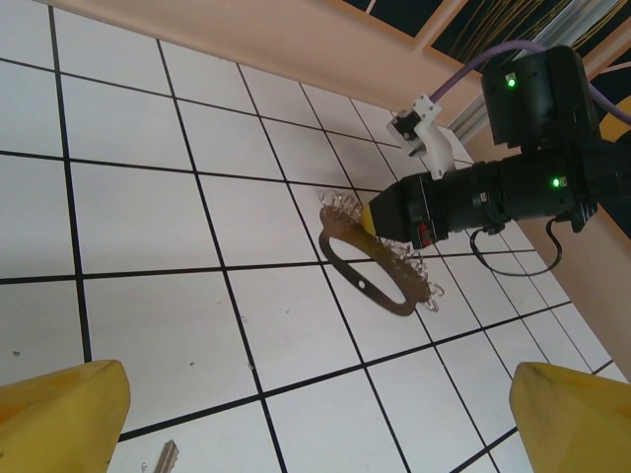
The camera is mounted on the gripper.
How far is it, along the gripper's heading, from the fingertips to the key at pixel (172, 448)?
7.3 cm.
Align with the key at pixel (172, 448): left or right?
Left.
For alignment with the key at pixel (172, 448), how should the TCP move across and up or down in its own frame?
8.1 cm left, 13.0 cm down.
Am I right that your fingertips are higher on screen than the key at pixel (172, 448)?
Yes.
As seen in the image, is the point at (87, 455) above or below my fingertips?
Below.
